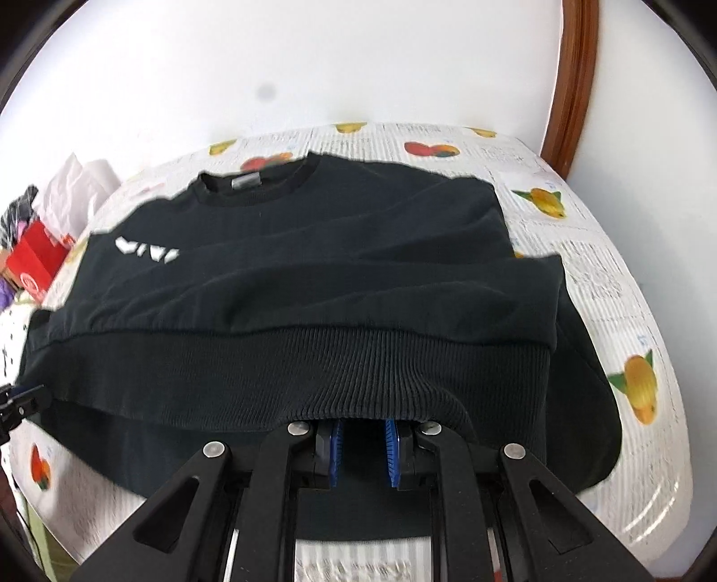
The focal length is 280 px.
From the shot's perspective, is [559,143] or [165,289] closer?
[165,289]

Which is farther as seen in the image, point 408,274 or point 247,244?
point 247,244

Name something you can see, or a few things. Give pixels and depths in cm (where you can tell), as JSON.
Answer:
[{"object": "hem", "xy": [359, 358]}, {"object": "sweatshirt", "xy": [314, 269], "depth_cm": 17.1}]

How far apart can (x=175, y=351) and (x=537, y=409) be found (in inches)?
8.60

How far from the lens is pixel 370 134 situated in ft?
1.266

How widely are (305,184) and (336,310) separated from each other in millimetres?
200

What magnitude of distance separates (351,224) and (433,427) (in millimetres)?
184

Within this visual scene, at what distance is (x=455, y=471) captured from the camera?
0.060 metres

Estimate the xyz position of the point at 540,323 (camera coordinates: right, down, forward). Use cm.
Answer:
(9.1, 0.9, 12.4)

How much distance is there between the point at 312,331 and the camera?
0.148m

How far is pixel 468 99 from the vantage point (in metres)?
0.380

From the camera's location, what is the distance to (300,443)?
0.074m

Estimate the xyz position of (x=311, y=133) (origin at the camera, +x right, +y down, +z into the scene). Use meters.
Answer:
(-0.092, -0.297, 0.403)

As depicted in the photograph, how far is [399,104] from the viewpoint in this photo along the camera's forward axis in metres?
0.400

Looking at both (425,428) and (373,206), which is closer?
(425,428)

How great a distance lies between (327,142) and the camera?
37.7 cm

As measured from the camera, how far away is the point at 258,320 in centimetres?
15.9

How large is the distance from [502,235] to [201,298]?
227 millimetres
